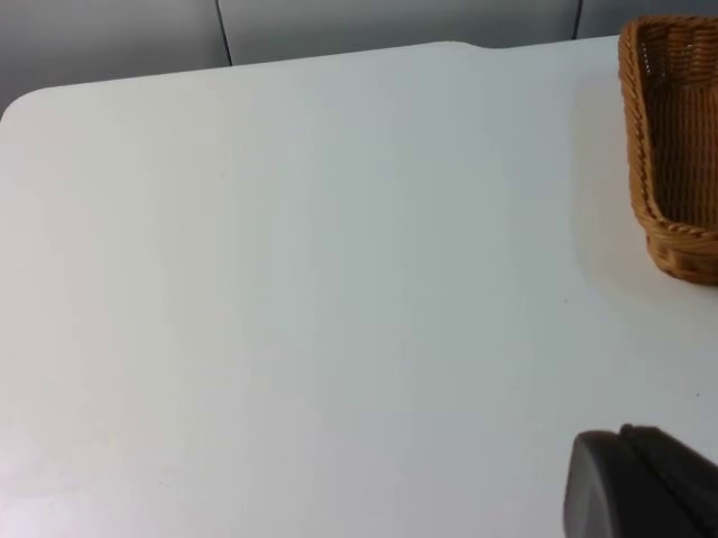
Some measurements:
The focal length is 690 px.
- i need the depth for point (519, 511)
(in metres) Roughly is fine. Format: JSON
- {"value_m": 0.40}
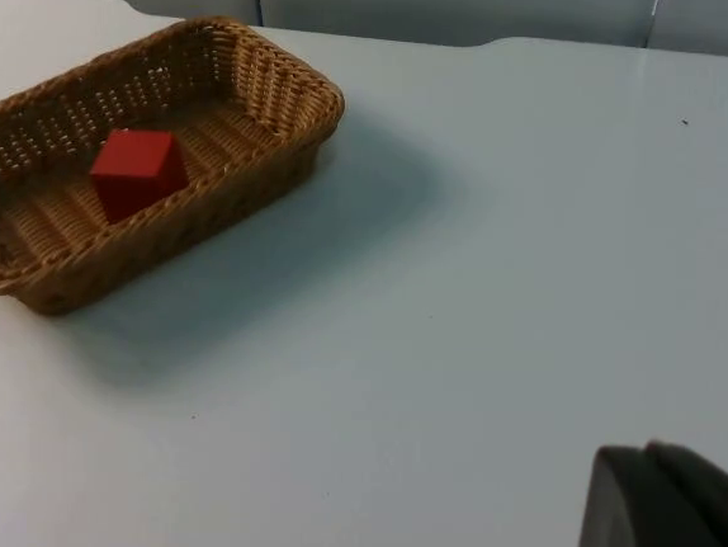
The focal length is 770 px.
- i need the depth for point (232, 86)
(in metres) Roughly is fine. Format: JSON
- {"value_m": 0.68}
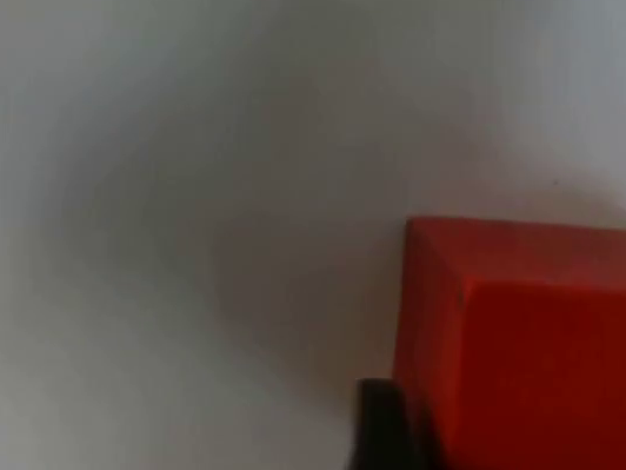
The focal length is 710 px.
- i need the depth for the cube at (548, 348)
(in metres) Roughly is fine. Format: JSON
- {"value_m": 0.10}
